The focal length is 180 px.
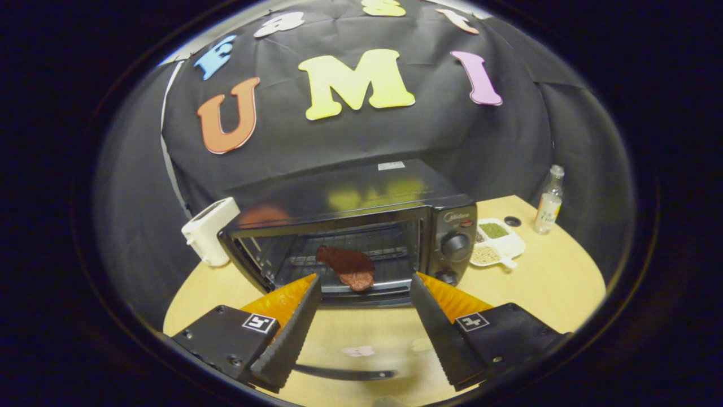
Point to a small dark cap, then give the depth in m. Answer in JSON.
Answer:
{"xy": [512, 221], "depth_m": 0.378}

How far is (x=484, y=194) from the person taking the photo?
0.609 meters

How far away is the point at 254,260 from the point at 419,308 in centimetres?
24.2

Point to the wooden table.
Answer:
[553, 282]

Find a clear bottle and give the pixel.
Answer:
[549,200]

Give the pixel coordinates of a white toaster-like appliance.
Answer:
(209, 232)

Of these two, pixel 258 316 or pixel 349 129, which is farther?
pixel 349 129

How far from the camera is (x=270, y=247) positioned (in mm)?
279

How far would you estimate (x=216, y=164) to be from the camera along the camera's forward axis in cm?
49.3

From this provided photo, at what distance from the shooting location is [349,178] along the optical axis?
0.291 meters

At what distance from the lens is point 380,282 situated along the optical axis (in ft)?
0.867

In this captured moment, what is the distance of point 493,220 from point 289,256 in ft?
1.639

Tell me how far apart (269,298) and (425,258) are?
0.166 metres

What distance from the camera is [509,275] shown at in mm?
237

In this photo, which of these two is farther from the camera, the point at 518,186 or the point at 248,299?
the point at 518,186

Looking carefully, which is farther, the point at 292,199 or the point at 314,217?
the point at 292,199

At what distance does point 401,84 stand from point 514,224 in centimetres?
58.7

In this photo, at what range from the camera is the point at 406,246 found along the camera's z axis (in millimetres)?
319

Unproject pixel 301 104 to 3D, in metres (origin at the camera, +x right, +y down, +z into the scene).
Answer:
(-0.207, -0.374, 0.465)

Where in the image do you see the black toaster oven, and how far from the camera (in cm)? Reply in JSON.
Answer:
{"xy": [367, 193], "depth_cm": 21.7}

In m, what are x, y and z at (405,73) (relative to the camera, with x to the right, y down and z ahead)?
(0.128, -0.507, 0.427)

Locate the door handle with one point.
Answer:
(345,373)

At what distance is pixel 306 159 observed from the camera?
1.757ft
